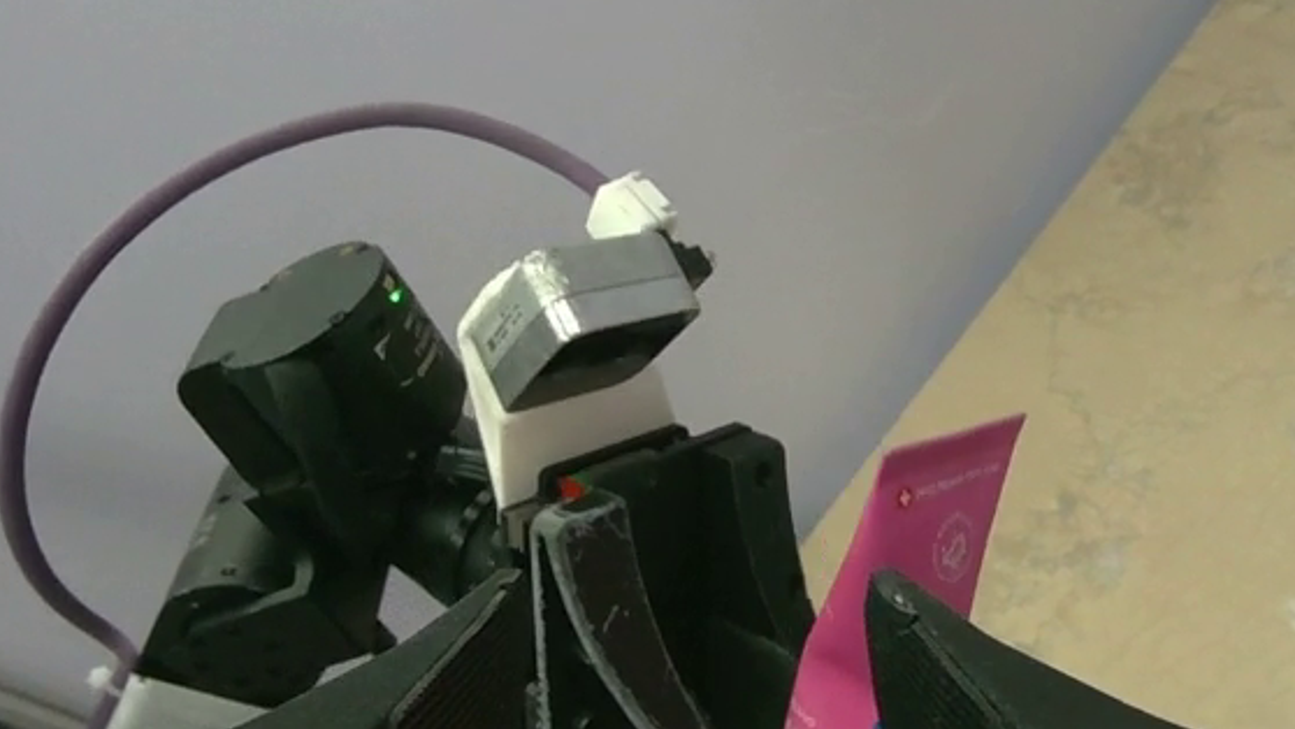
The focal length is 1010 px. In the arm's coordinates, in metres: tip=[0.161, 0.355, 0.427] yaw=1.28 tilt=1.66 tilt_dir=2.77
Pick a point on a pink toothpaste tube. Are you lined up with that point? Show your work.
Pink toothpaste tube: at (938, 484)
Going straight down, the gripper lands: below the picture
Error right in the picture ~ 0.017 m
Error up in the picture ~ 0.045 m
Picture right, in the arm's axes = (cos(yaw), sin(yaw)) = (cos(1.28), sin(1.28)) = (0.287, 0.958)
Picture up, in the arm's axes = (-sin(yaw), cos(yaw)) = (-0.958, 0.287)
Move = error right * picture right + error up * picture up = 0.017 * (0.287, 0.958) + 0.045 * (-0.958, 0.287) = (-0.038, 0.029) m
Goal = tip + move = (0.161, 0.355) + (-0.038, 0.029) = (0.123, 0.384) m
Distance to move = sqrt((-0.038)**2 + 0.029**2) = 0.048 m
Lined up (within 0.02 m)? 0.048 >= 0.02, so no
